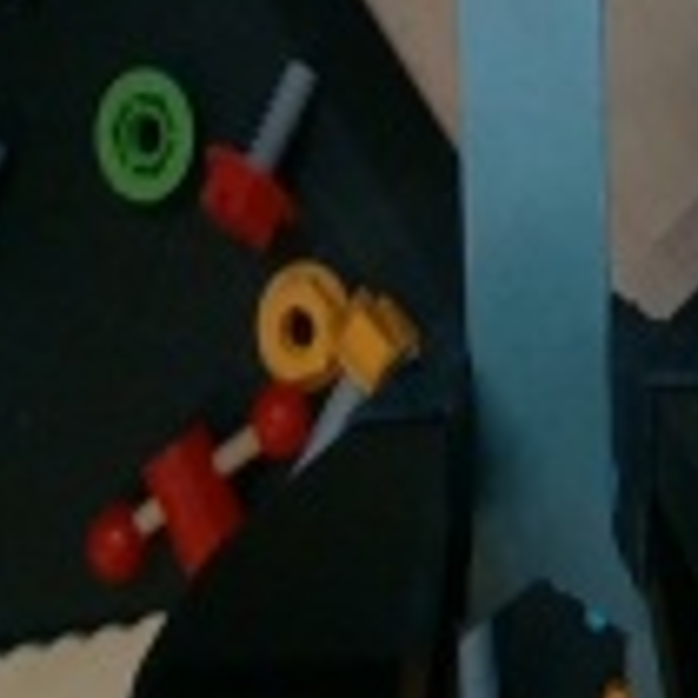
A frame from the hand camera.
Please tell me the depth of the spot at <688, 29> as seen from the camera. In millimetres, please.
224 millimetres
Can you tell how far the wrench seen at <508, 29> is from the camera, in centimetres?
12.3 centimetres
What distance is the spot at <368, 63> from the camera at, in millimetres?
353 millimetres
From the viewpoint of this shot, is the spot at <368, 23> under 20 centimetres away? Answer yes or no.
No
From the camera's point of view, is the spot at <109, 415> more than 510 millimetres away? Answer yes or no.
No
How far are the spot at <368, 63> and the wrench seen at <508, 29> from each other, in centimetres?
23.4 centimetres
